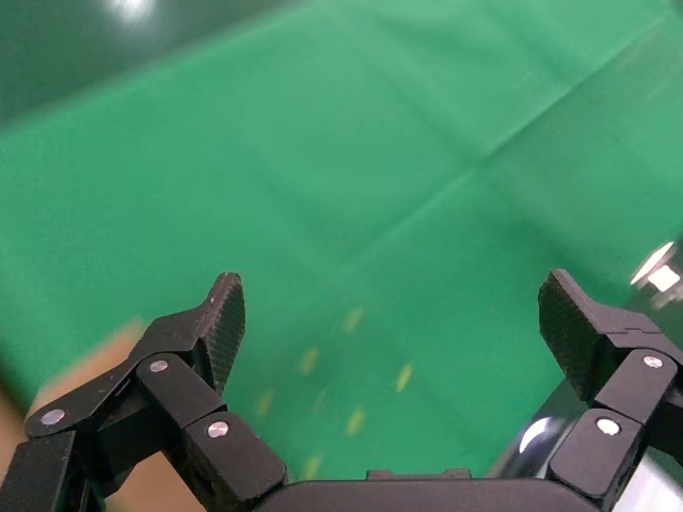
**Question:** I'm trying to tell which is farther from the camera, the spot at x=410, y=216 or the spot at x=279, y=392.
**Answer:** The spot at x=410, y=216 is deeper.

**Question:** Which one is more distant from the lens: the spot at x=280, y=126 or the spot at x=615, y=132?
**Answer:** The spot at x=615, y=132 is the more distant one.

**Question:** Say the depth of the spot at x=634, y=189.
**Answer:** 64.2 cm.

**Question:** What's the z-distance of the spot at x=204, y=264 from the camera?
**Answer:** Its depth is about 49.5 cm.

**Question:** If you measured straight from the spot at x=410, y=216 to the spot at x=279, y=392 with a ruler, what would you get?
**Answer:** Best guess: 25.4 cm.

